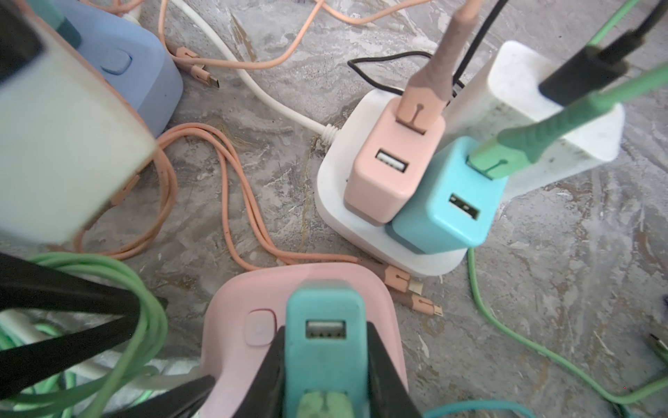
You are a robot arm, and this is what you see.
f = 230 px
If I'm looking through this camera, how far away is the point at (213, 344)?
11.3 centimeters
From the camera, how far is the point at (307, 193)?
16.5 centimeters
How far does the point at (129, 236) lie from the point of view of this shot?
14.9 centimeters
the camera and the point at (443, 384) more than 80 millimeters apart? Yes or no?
yes
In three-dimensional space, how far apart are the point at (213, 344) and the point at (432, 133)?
13.4 centimeters
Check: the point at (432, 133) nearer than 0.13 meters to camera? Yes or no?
yes
